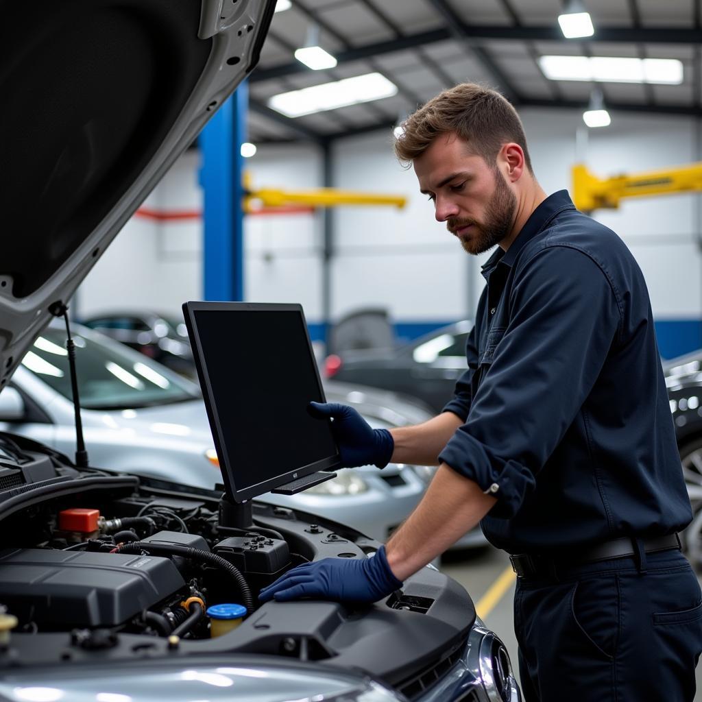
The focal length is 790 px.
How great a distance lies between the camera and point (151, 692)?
1065 millimetres

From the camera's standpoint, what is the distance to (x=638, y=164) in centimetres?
1441

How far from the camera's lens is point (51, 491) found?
1686 mm

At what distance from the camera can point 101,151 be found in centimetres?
174

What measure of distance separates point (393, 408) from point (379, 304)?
12.0m

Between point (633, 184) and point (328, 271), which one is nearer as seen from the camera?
point (633, 184)

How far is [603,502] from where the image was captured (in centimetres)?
150

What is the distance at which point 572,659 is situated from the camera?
60.7 inches

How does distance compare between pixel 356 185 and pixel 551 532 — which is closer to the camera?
pixel 551 532

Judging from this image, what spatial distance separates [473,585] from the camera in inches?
156

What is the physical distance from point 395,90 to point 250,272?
5894 mm

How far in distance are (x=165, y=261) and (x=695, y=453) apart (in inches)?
650

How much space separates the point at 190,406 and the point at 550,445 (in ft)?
8.83

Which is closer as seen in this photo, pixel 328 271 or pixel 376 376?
pixel 376 376

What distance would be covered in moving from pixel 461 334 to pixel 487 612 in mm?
3497

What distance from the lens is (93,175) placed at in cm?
179

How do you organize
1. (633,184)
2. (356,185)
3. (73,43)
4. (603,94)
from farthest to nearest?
(356,185) > (603,94) > (633,184) > (73,43)

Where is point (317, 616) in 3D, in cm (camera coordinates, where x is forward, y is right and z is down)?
(134, -6, 45)

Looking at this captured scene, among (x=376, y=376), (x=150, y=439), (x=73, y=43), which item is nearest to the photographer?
(x=73, y=43)

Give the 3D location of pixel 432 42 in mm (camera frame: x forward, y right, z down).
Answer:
(11727, 1205, -4569)

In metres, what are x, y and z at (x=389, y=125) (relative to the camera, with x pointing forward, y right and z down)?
(16.41, 0.79, -4.67)

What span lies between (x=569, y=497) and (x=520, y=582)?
30cm

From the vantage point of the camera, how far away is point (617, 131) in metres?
14.5
